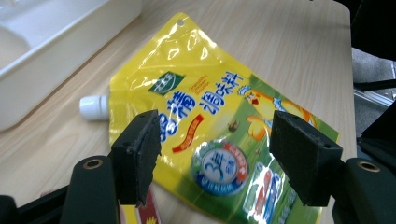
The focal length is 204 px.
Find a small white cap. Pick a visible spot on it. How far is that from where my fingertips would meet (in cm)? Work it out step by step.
Where the fingertips would meet: at (215, 125), depth ≈ 11.4 cm
Small white cap: at (94, 106), depth ≈ 16.1 cm
Ahead = object depth - fingertip depth = 16.1 - 11.4 = 4.7 cm
Right of the fingertips ≈ -9.2 cm
Down from the fingertips ≈ -1.2 cm
Straight-line distance = √(ahead² + right² + down²) = √(4.7² + (-9.2)² + (-1.2)²) = 10.4 cm
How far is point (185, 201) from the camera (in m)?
0.145
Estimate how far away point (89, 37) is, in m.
0.178
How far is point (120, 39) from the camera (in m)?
0.232
